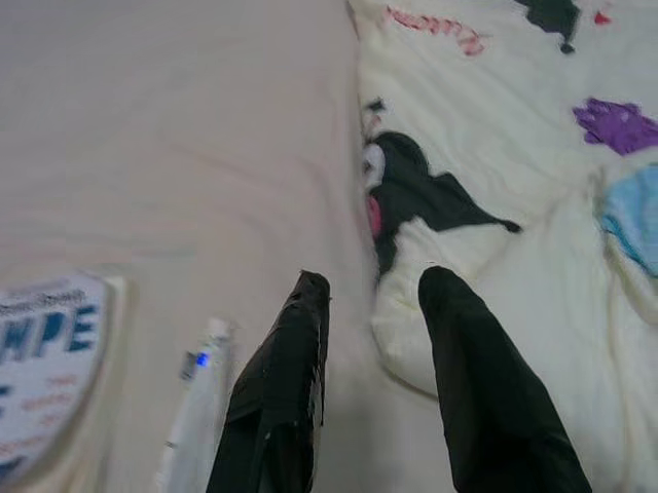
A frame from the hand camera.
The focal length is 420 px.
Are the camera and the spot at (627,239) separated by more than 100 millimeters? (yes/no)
Yes.

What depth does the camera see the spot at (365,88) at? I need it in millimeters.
About 316 millimeters.

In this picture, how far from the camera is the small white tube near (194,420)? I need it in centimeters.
The camera is 21.3 centimeters from the small white tube near (194,420).

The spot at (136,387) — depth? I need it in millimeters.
Estimated at 228 millimeters.

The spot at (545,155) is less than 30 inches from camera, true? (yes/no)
Yes.

